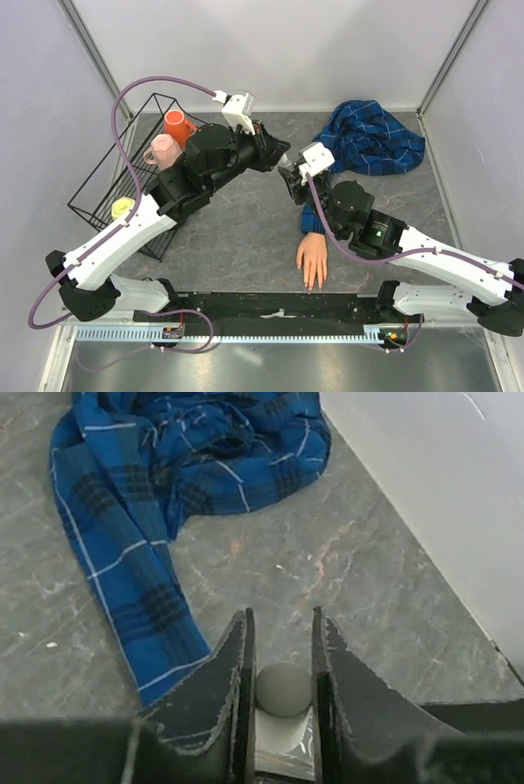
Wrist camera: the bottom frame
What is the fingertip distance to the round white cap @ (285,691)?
Roughly 1.8 centimeters

